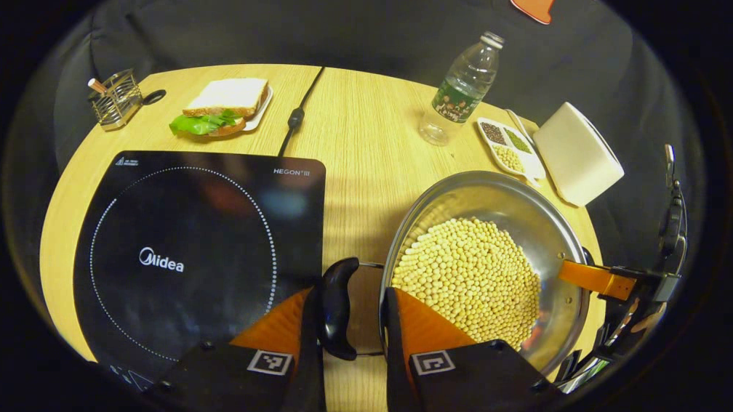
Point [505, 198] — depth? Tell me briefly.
I'd estimate 9.3 inches.

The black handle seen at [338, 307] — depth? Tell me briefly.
I'd estimate 4.9 inches.

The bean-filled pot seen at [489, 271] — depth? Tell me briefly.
I'd estimate 8.8 inches.

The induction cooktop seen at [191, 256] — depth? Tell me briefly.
I'd estimate 5.5 inches.

